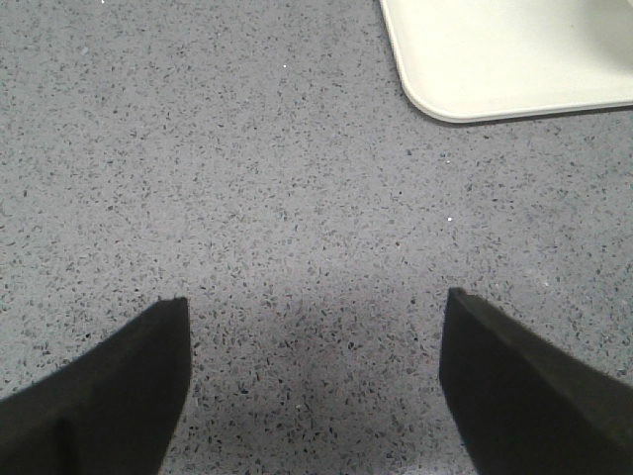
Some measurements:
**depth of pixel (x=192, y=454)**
22.0 centimeters.

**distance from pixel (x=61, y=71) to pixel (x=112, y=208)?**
10.3 centimeters.

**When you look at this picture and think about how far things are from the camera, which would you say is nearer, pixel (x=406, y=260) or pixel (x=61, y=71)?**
Pixel (x=406, y=260).

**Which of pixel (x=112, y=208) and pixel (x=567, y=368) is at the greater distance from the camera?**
Pixel (x=112, y=208).

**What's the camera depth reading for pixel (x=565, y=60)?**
32.4 centimeters.

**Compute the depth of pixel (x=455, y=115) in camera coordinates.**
29.3 centimeters.

